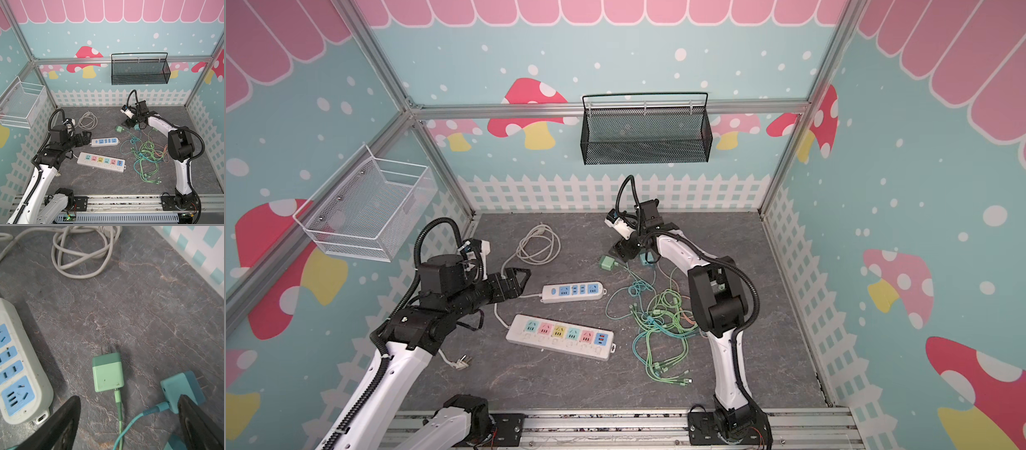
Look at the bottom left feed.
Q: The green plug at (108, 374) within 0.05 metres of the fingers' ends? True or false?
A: false
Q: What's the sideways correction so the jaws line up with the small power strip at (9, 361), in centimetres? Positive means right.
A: -16.6
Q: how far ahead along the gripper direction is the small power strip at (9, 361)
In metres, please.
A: 0.080
